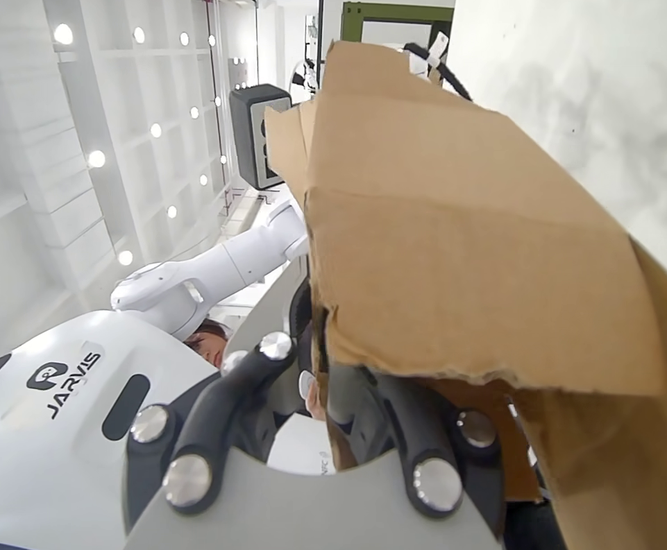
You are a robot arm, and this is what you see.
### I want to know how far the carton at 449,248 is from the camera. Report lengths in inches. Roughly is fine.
Around 3 inches.

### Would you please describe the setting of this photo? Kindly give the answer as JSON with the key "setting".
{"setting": "bright indoor space with a white ceiling and many round lights"}

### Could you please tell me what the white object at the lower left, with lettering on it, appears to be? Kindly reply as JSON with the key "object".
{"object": "white robot body"}

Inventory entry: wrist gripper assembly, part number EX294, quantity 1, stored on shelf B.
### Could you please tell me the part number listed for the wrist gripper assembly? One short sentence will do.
The part number listed is EX294.

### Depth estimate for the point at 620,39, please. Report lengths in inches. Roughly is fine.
That's 8 inches.

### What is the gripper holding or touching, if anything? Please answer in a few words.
A piece of brown cardboard

